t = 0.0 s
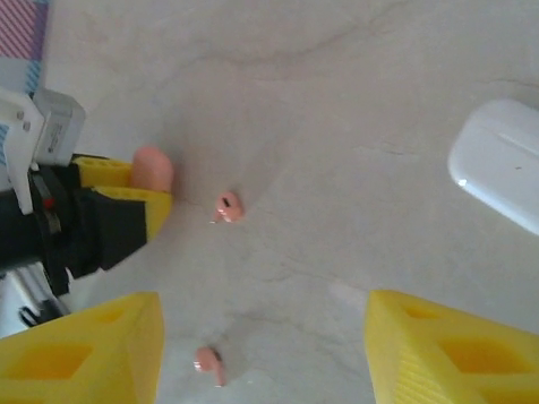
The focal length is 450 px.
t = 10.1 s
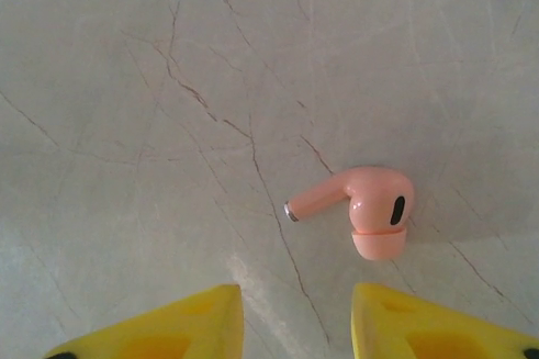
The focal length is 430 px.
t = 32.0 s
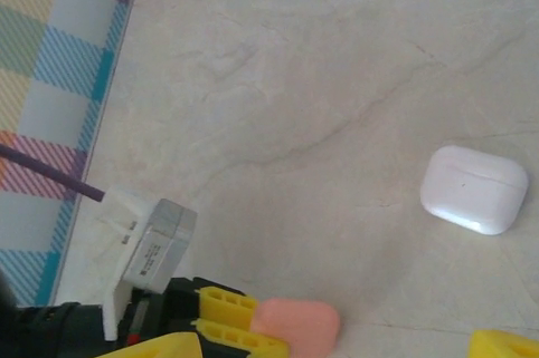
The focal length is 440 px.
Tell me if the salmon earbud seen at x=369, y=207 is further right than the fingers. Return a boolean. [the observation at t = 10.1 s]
True

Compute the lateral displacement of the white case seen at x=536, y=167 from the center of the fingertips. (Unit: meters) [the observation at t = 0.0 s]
Just about 0.110 metres right.

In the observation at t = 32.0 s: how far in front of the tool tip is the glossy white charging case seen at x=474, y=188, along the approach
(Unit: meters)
About 0.155 metres, forward only.

